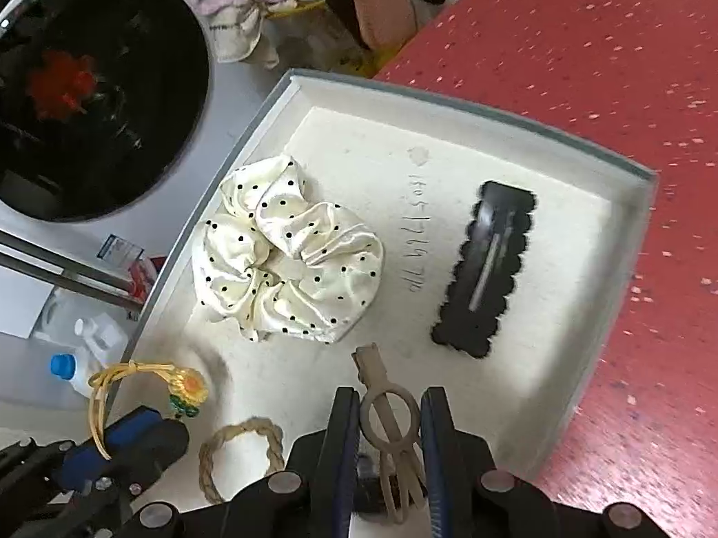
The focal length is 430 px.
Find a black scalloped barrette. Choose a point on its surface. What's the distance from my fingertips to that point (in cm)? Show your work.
Where the fingertips would meet: pixel (390, 413), depth ≈ 12.9 cm
Black scalloped barrette: pixel (484, 270), depth ≈ 18.9 cm
Ahead = object depth - fingertip depth = 18.9 - 12.9 = 6.0 cm
Right of the fingertips ≈ 4.3 cm
Down from the fingertips ≈ -4.8 cm
Total distance = sqrt(ahead^2 + right^2 + down^2) = sqrt(6.0^2 + 4.3^2 + (-4.8)^2) = 8.8 cm
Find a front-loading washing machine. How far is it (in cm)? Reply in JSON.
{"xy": [88, 101], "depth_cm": 55.7}
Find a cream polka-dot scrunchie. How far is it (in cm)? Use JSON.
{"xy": [288, 260], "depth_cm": 20.9}
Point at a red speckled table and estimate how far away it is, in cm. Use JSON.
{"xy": [708, 101], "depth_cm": 18.2}
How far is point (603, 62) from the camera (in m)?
0.21
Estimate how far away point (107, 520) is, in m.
0.11
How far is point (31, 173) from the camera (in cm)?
54.8
